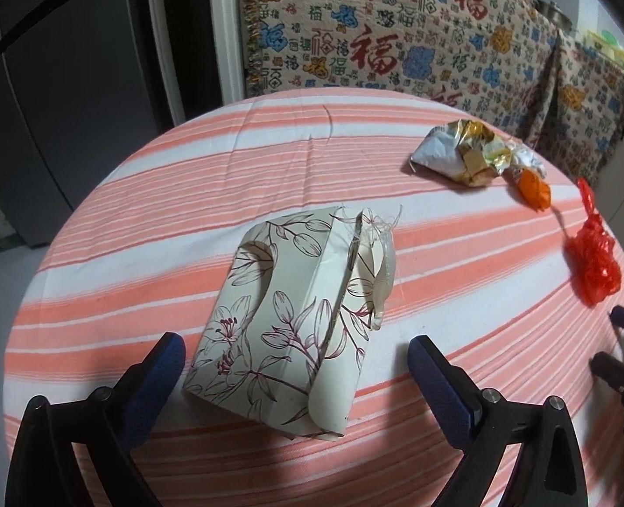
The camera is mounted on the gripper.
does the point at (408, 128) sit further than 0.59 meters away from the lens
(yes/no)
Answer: No.
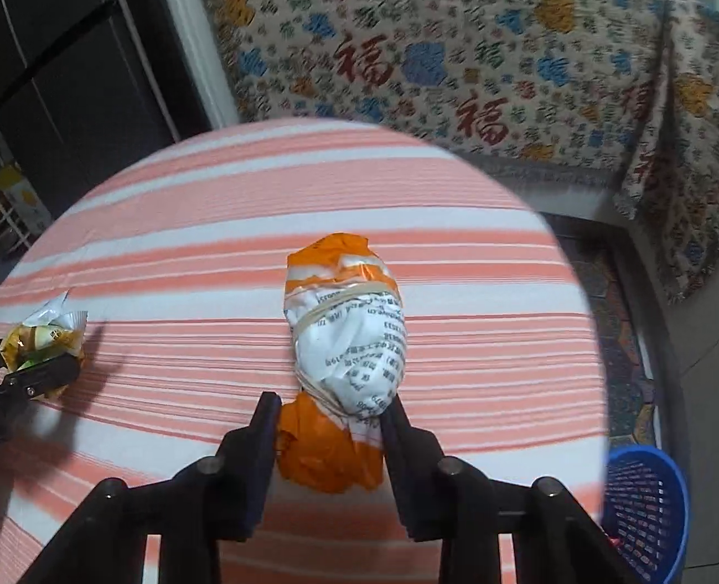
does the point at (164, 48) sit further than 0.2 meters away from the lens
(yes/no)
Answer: Yes.
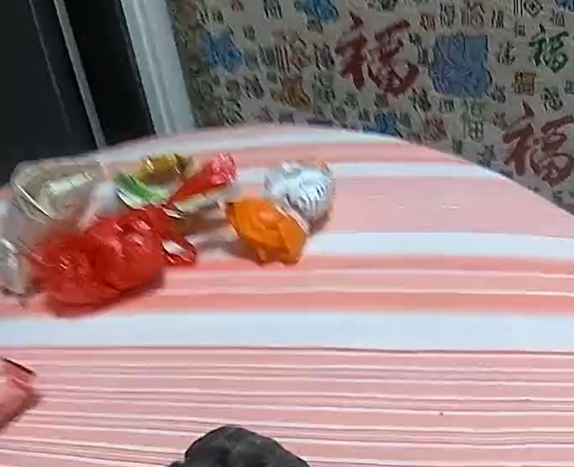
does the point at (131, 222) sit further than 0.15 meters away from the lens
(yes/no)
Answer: Yes.
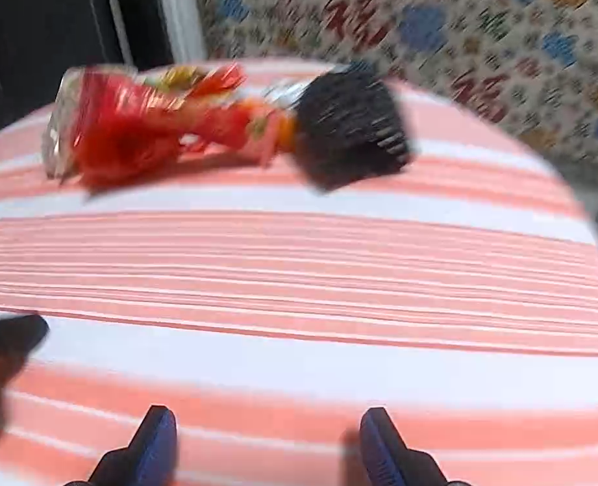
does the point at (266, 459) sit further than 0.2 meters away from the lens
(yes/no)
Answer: No.
